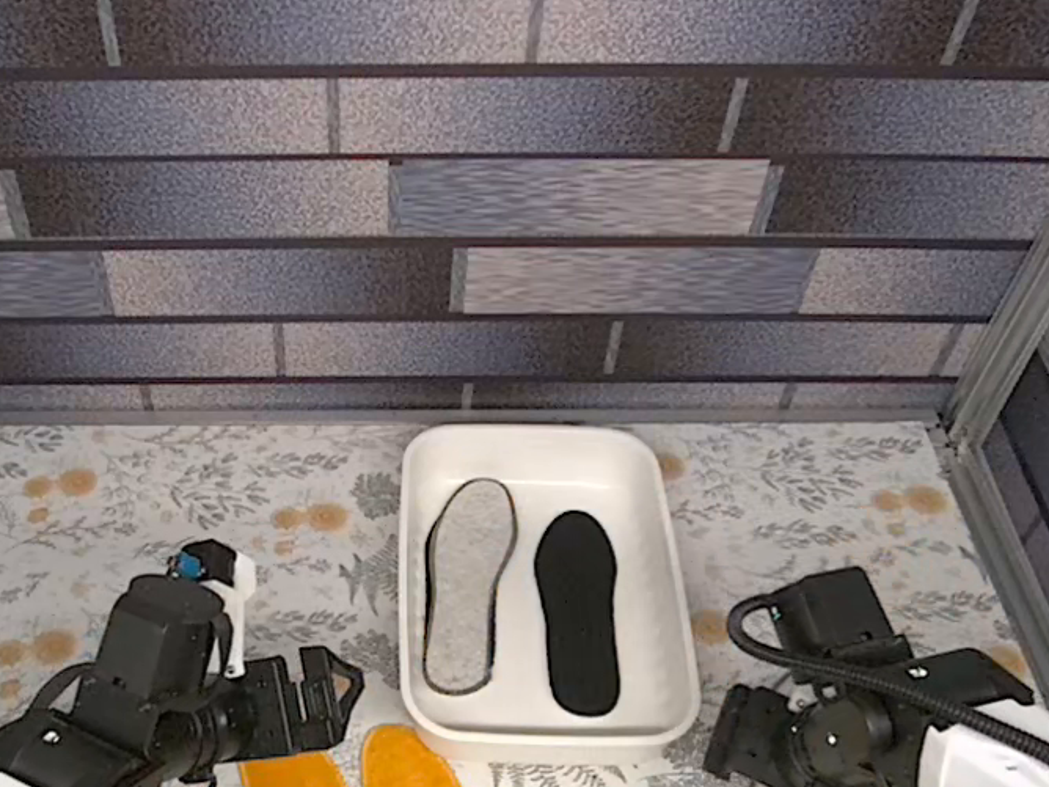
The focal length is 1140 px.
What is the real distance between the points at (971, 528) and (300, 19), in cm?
82.3
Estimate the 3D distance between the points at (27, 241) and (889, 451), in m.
0.91
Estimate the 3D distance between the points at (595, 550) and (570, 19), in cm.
47.9
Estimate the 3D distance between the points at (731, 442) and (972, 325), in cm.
27.4
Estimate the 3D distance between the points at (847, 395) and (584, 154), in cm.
44.5
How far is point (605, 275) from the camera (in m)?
1.14
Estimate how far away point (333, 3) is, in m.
0.94
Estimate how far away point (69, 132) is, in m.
1.02
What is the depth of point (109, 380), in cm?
124.8
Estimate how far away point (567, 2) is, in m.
0.94
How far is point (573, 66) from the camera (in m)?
0.98
